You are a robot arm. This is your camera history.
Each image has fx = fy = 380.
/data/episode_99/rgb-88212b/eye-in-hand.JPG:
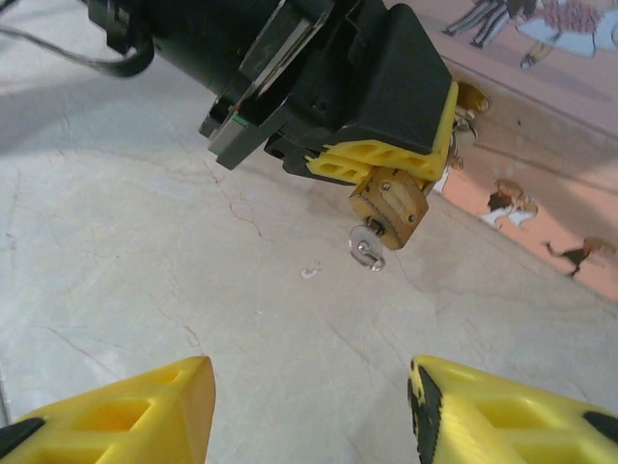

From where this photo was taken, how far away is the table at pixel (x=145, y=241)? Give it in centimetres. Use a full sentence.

The distance between the lens and the table at pixel (x=145, y=241) is 23cm.

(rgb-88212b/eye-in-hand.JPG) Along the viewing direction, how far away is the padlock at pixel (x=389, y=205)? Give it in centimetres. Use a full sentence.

Looking through the camera, the padlock at pixel (x=389, y=205) is about 15cm away.

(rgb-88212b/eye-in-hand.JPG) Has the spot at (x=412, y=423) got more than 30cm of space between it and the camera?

No.

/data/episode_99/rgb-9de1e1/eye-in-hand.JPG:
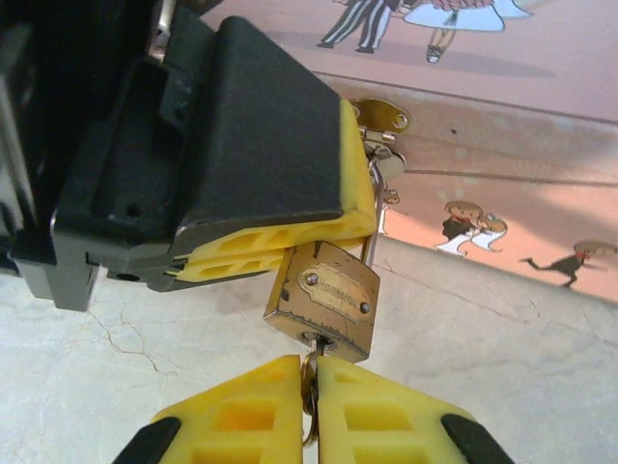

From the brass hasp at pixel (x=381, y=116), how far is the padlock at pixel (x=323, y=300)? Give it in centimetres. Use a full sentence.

The vector from the brass hasp at pixel (x=381, y=116) to the padlock at pixel (x=323, y=300) has a length of 8cm.

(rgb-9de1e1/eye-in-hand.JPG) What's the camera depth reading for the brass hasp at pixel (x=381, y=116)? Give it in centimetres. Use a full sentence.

The distance between the camera and the brass hasp at pixel (x=381, y=116) comes out to 14cm.

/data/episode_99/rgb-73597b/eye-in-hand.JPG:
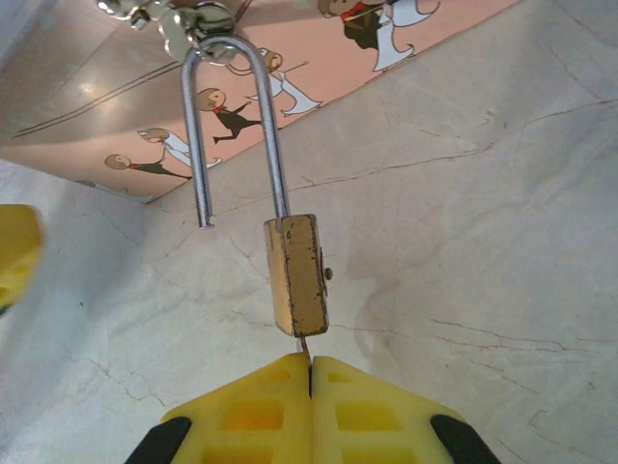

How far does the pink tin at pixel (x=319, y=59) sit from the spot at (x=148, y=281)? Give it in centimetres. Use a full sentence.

A string stretched from the spot at (x=148, y=281) to the pink tin at pixel (x=319, y=59) would measure 13cm.

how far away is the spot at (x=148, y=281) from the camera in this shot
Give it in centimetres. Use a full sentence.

From the look of it, the spot at (x=148, y=281) is 19cm from the camera.

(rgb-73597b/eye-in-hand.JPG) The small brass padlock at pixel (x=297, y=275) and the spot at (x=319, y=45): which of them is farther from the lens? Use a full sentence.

As for the small brass padlock at pixel (x=297, y=275) and the spot at (x=319, y=45), the farther away is the spot at (x=319, y=45).

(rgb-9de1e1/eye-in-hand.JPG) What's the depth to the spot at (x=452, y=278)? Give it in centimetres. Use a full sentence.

The camera sees the spot at (x=452, y=278) at a depth of 18cm.

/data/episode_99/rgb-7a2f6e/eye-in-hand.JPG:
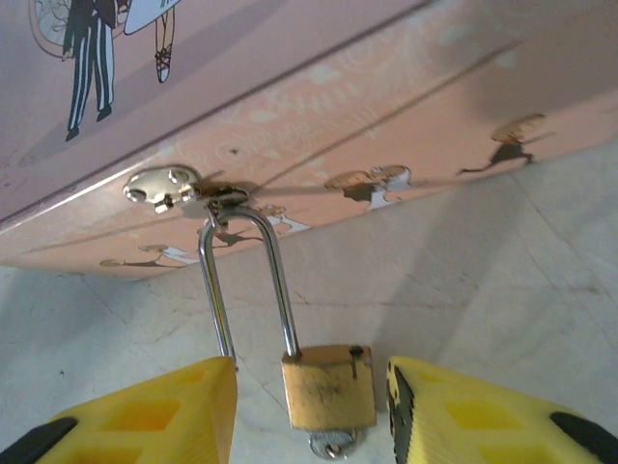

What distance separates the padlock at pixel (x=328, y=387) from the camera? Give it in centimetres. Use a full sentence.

From where the picture was taken, the padlock at pixel (x=328, y=387) is about 12cm away.

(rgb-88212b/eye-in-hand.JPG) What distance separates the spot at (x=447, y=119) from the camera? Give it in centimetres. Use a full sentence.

From the look of it, the spot at (x=447, y=119) is 14cm from the camera.

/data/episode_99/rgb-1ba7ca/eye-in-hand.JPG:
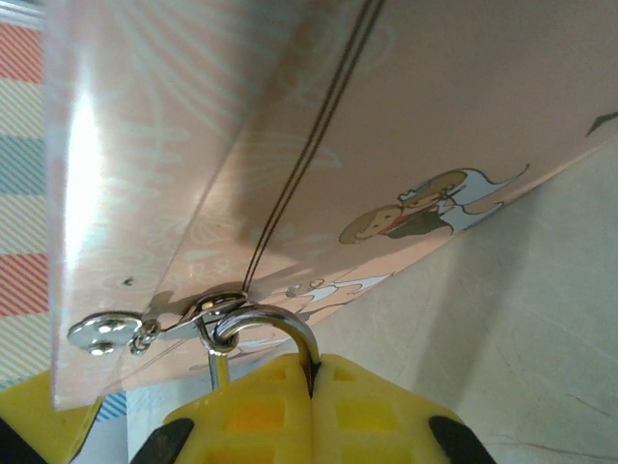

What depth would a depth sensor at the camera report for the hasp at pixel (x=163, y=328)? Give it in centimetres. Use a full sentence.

The depth of the hasp at pixel (x=163, y=328) is 10cm.

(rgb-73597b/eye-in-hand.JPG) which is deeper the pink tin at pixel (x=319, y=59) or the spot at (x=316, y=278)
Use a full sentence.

Of the pink tin at pixel (x=319, y=59) and the spot at (x=316, y=278), the more distant from the viewpoint is the pink tin at pixel (x=319, y=59).

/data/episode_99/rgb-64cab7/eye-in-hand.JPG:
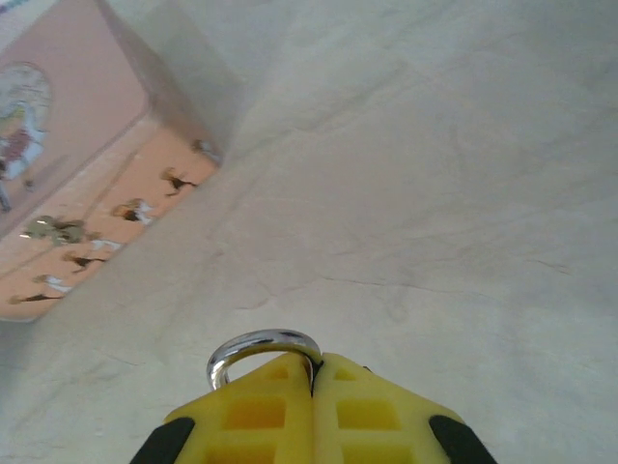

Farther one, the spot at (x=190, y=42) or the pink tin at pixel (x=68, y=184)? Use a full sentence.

Of the spot at (x=190, y=42) and the pink tin at pixel (x=68, y=184), the camera is farther from the spot at (x=190, y=42).

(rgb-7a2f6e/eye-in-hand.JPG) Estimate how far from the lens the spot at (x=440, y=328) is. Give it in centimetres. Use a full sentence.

Measured from the camera, the spot at (x=440, y=328) is 13cm away.

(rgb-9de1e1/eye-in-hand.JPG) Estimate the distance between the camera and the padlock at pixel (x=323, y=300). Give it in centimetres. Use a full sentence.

The camera is separated from the padlock at pixel (x=323, y=300) by 9cm.

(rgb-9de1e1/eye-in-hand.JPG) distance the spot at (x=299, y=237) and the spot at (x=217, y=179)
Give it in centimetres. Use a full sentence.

Measured point to point, the spot at (x=299, y=237) and the spot at (x=217, y=179) are 3cm apart.

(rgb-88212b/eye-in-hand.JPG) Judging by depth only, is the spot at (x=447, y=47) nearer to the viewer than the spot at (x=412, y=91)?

No.

